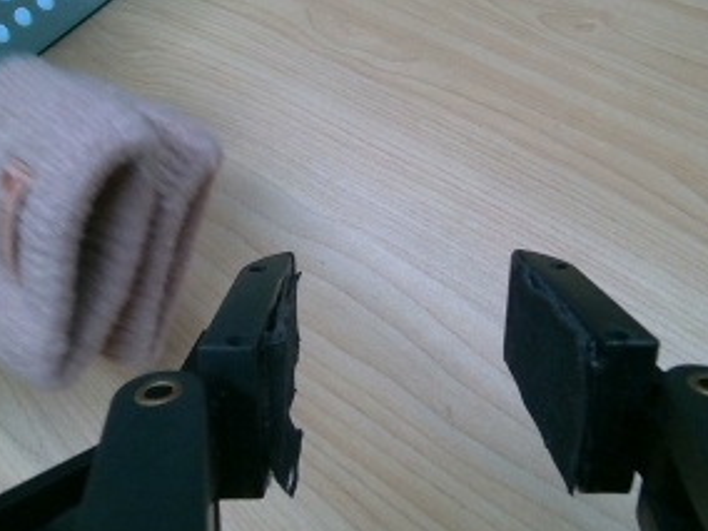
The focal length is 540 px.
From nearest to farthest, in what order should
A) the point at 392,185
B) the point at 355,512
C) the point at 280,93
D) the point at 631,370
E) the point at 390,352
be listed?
the point at 631,370, the point at 355,512, the point at 390,352, the point at 392,185, the point at 280,93

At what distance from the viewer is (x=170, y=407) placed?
0.066m

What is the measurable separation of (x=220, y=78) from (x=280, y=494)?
20.3 centimetres

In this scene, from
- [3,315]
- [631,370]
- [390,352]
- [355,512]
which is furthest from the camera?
[390,352]

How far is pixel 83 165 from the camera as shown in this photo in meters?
0.133

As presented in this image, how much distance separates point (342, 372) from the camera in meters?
0.194

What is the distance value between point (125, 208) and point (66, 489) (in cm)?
10.0

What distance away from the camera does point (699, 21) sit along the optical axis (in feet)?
0.852

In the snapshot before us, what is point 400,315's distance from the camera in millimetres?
203

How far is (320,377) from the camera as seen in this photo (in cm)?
19.5

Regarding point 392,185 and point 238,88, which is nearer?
point 392,185

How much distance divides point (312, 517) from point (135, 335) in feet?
0.267

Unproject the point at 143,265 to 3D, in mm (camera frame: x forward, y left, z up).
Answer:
(167, 65, 0)

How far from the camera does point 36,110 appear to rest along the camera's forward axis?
0.139 meters

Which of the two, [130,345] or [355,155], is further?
[355,155]

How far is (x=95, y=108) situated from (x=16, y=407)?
0.127 meters

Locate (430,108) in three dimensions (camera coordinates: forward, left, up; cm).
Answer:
(25.1, -3.5, 7.3)

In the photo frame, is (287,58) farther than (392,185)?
Yes

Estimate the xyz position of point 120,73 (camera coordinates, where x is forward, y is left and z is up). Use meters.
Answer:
(0.288, 0.125, 0.103)

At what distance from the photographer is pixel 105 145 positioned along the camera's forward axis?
0.136m

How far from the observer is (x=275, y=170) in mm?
243

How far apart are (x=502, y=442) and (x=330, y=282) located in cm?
8.5

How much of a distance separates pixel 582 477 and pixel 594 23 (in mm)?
258
